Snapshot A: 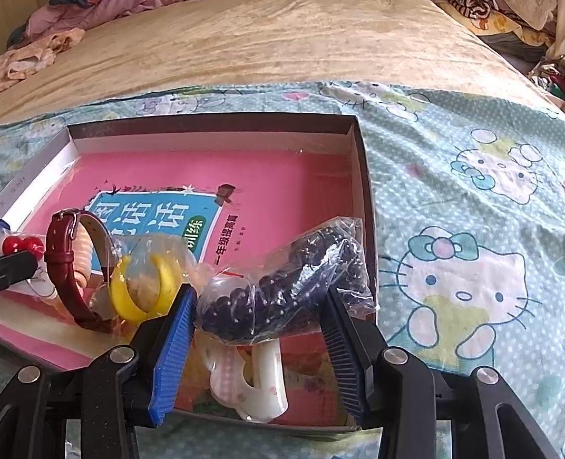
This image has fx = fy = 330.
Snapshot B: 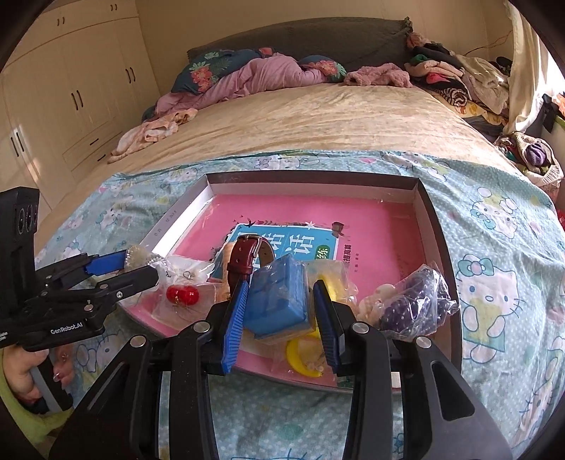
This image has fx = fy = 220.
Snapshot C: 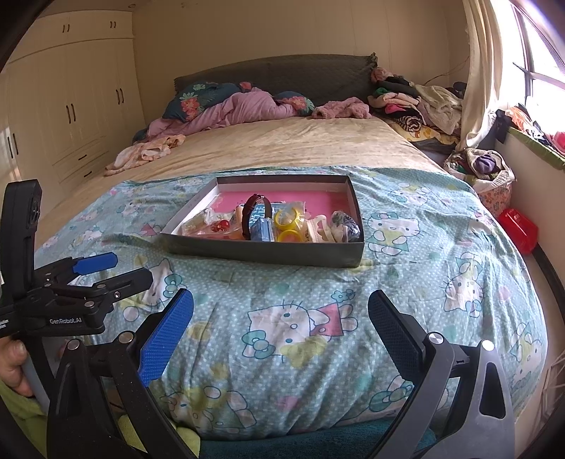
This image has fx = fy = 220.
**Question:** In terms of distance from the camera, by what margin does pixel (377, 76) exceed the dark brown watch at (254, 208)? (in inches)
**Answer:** About 45.5 inches.

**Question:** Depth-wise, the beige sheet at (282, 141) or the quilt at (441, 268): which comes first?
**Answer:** The quilt.

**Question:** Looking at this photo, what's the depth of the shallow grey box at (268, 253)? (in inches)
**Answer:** About 11.2 inches.

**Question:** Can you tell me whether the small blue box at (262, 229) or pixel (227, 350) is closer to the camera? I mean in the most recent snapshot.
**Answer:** Pixel (227, 350).

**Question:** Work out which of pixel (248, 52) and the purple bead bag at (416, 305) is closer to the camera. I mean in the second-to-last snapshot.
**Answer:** The purple bead bag at (416, 305).

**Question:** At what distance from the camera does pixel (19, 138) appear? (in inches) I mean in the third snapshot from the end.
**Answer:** About 14.0 inches.

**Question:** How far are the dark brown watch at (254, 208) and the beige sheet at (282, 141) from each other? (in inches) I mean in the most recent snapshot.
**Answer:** About 24.9 inches.

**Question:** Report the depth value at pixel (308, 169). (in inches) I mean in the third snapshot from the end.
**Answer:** About 10.1 inches.

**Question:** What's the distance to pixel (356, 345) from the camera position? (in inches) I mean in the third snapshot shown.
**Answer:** About 7.4 inches.

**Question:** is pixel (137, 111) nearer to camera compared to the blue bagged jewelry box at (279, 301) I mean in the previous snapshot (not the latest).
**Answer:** No.

